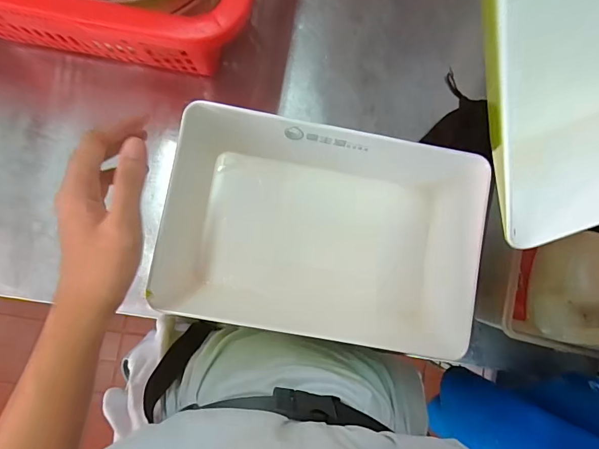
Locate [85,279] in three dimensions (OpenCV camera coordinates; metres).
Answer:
(-0.148, 0.038, 0.278)

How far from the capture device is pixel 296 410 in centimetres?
31.6

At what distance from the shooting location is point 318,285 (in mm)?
450

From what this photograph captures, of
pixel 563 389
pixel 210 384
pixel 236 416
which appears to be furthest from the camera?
pixel 563 389

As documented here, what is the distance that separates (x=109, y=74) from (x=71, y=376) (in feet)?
1.442

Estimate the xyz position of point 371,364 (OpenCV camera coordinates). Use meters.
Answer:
(0.077, 0.150, 0.429)

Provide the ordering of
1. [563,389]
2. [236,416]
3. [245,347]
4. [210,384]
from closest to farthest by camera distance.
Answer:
1. [236,416]
2. [210,384]
3. [245,347]
4. [563,389]

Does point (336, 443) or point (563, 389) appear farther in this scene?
point (563, 389)

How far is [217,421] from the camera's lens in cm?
27.9

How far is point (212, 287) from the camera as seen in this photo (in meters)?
0.429

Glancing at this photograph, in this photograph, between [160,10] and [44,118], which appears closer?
[160,10]

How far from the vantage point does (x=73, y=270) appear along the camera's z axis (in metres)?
0.282

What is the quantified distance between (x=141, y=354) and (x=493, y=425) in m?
0.498

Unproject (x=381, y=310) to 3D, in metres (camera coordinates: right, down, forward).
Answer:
(0.089, 0.093, 0.434)

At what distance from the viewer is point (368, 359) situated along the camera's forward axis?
438 mm

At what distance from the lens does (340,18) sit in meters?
0.588

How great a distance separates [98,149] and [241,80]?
13.26 inches

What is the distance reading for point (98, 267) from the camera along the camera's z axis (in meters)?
0.275

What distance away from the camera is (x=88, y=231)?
27.5cm

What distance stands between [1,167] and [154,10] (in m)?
0.317

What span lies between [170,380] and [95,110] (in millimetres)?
390

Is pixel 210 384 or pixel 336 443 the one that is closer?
pixel 336 443

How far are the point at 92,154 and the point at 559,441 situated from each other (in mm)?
596
